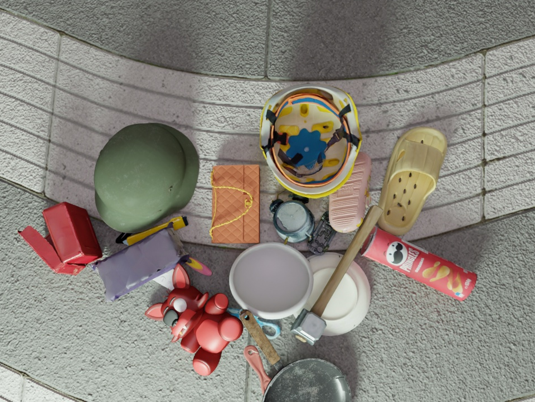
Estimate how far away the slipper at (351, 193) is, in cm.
111.7
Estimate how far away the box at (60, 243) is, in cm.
109.6
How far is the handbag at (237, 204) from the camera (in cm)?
113.8
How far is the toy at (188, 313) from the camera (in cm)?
108.3
